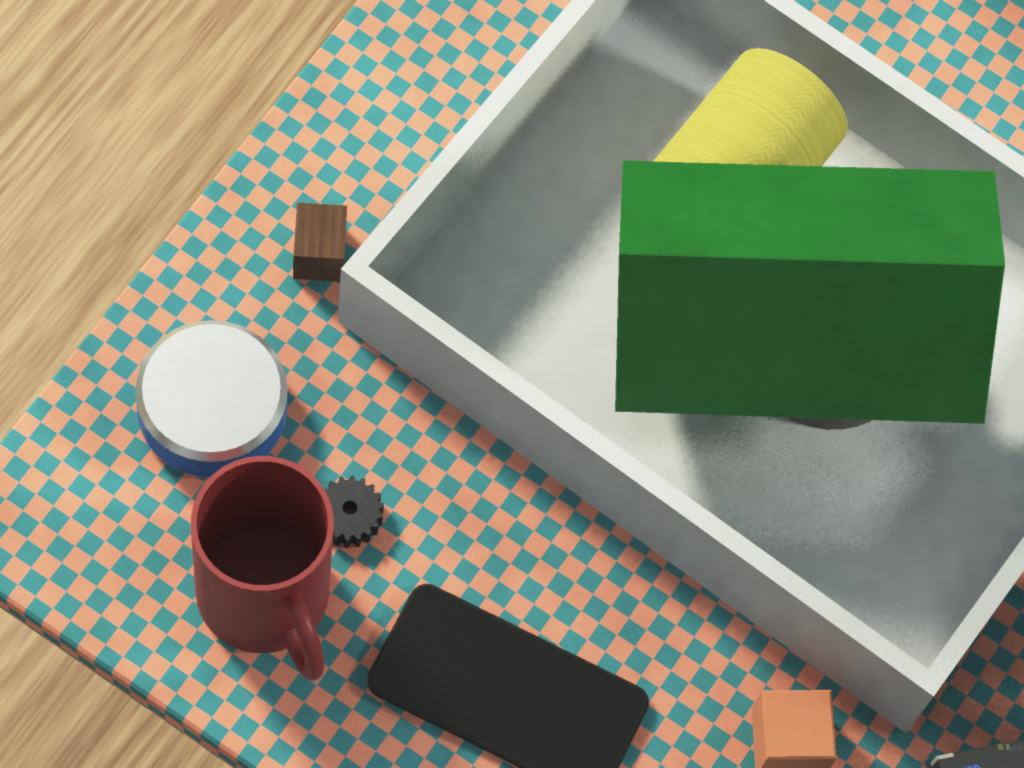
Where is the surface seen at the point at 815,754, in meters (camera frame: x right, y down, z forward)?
(0.164, 0.200, 1.627)

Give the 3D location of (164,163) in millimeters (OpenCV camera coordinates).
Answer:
(-289, -183, 2502)

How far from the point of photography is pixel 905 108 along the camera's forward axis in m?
1.75

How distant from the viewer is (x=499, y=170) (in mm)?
1782

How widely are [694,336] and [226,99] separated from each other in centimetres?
100.1

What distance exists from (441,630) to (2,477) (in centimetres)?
26.2

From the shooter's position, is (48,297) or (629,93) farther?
(48,297)

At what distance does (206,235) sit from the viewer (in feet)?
5.76

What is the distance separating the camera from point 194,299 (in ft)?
5.71

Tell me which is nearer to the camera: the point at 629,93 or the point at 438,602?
the point at 438,602

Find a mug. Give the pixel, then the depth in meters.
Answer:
[264, 545], 1.683 meters

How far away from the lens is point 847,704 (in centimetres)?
167.9

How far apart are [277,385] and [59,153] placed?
0.87 meters

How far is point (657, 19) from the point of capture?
182.8cm

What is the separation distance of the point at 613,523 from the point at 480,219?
20.1 cm

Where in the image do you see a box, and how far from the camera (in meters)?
[807,291], 1.587 meters

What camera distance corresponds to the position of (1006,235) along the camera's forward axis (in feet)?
5.87

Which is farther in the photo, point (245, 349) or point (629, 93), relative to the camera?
point (629, 93)

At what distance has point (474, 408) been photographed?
1.71m
